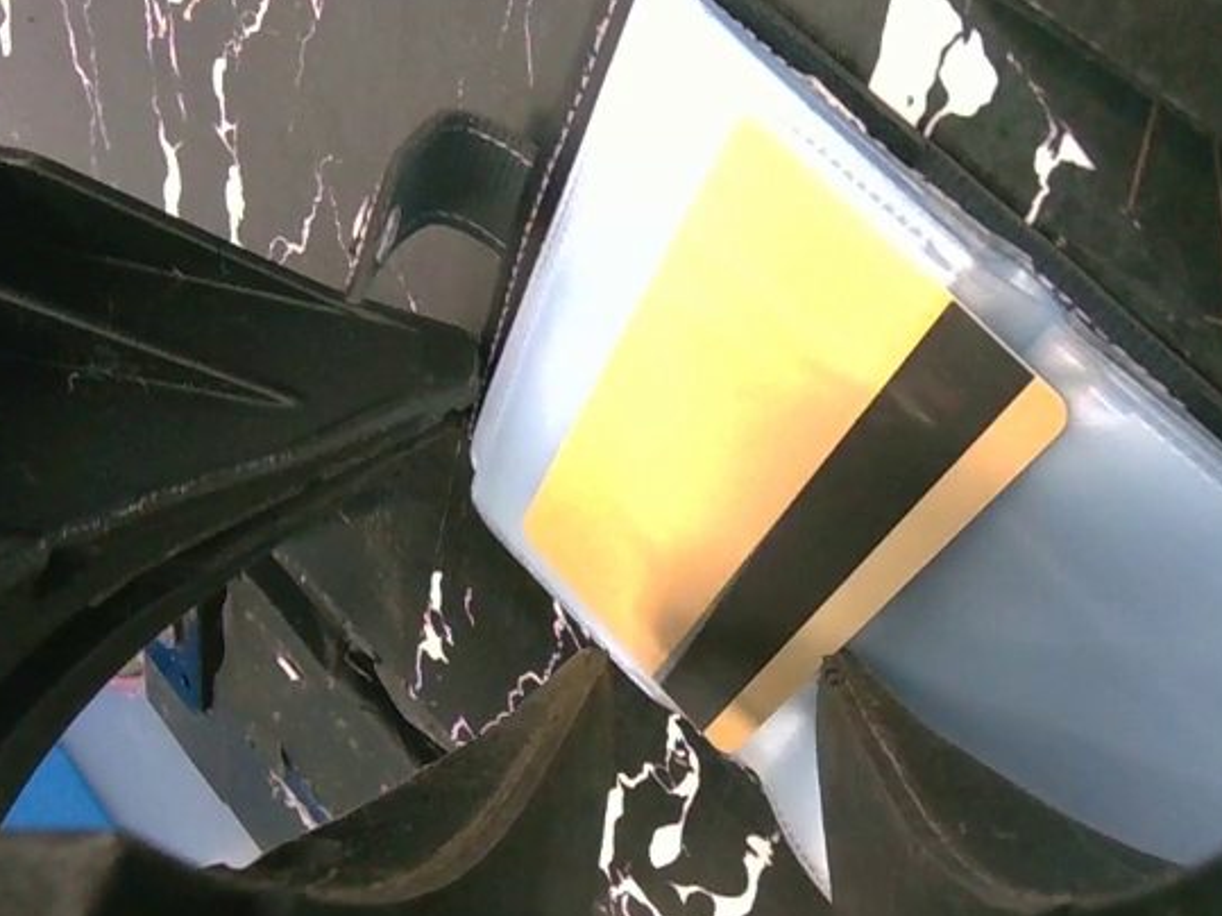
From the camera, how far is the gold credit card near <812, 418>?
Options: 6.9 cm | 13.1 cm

13.1 cm

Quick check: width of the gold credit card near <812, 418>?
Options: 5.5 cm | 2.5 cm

5.5 cm

